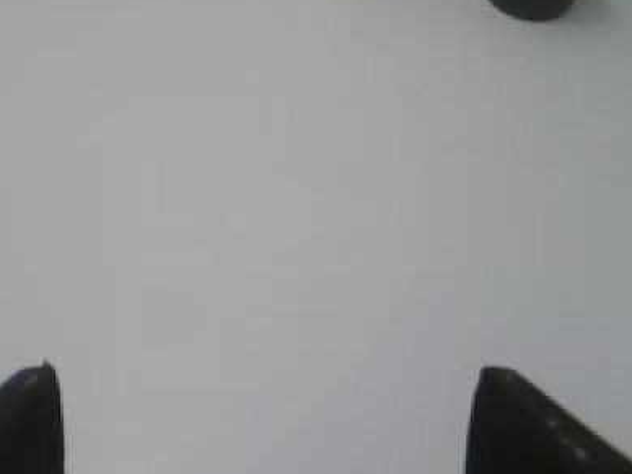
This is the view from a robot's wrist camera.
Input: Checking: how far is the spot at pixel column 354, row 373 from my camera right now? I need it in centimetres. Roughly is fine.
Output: 36 centimetres, roughly.
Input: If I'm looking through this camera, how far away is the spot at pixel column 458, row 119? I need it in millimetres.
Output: 470 millimetres from the camera.
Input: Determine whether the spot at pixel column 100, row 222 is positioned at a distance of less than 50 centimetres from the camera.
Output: Yes
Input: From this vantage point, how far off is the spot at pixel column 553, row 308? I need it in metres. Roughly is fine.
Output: The depth is 0.39 metres.
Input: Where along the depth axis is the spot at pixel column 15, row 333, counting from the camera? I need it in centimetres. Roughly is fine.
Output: Somewhere near 35 centimetres.
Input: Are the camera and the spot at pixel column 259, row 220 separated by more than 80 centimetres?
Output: No
